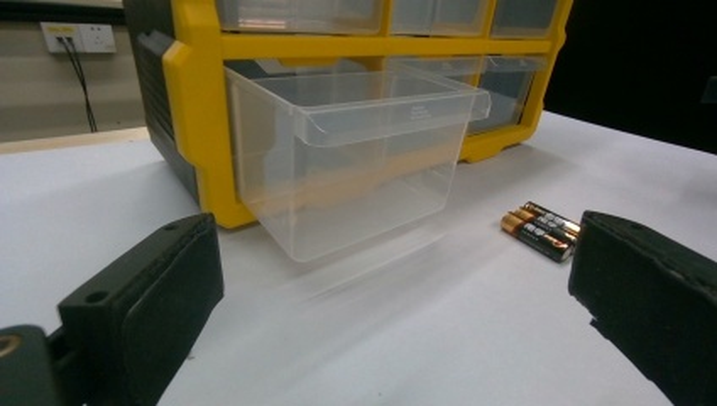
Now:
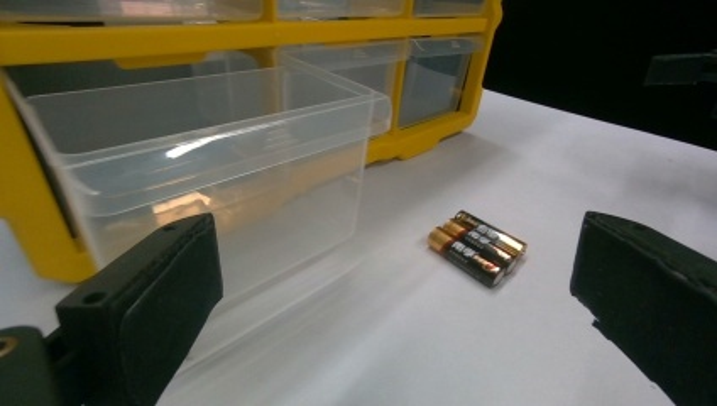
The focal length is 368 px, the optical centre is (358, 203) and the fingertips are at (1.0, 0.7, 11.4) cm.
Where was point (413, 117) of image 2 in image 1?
[479, 126]
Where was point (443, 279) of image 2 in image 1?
[516, 253]
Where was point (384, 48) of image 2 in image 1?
[465, 62]
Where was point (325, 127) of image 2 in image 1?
[445, 109]
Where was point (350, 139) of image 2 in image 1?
[457, 121]
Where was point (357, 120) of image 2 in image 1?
[462, 108]
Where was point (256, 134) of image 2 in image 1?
[402, 107]
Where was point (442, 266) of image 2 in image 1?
[514, 244]
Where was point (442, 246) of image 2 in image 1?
[514, 227]
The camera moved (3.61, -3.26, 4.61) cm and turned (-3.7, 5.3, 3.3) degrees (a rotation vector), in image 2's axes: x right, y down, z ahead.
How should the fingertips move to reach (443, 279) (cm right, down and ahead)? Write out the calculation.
In image 1: (516, 253)
Lens distortion: small
Without the rotation = (516, 253) rotated by (3.7, -5.3, -3.3) degrees = (478, 220)
Parallax in y = 220 - 279 = -59 px
Pixels from centre = 220 - 203 = 17 px
Depth = (focal length × move down - pixels from centre × move ahead) / parallax = (368 × (-3.26) - 17 × 4.61) / (-59) = (-1199.68 - 78.37) / (-59) = -1278.05 / (-59) = 21.7 cm
Right of the camera = (x - centre x) × depth / focal length = (443 - 358) × 21.7 / 368 = 5.0 cm
Down from the camera = (y - centre y) × depth / focal length = (279 - 203) × 21.7 / 368 = 4.5 cm
Offset = (right, down, depth) - fingertips = (5.0, 4.5, 21.7) - (1.0, 0.7, 11.4) = (4.0, 3.8, 10.3) cm
Is that point where the fingertips would close? no
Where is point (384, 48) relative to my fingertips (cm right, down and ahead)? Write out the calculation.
In image 1: (465, 62)
Lens distortion: small
Without the rotation = (465, 62) rotated by (3.7, -5.3, -3.3) degrees = (422, 32)
Parallax in x = 422 - 384 = 38 px
Pixels from centre = 422 - 358 = 64 px
Depth = (focal length × move right - pixels from centre × move ahead) / parallax = (368 × 3.61 - 64 × 4.61) / 38 = (1328.48 - 295.04) / 38 = 1033.44 / 38 = 27.2 cm
Right of the camera = (x - centre x) × depth / focal length = (384 - 358) × 27.2 / 368 = 1.9 cm
Down from the camera = (y - centre y) × depth / focal length = (48 - 203) × 27.2 / 368 = -11.5 cm
Offset = (right, down, depth) - fingertips = (1.9, -11.5, 27.2) - (1.0, 0.7, 11.4) = (0.9, -12.2, 15.8) cm
Is that point where the fingertips would close? no
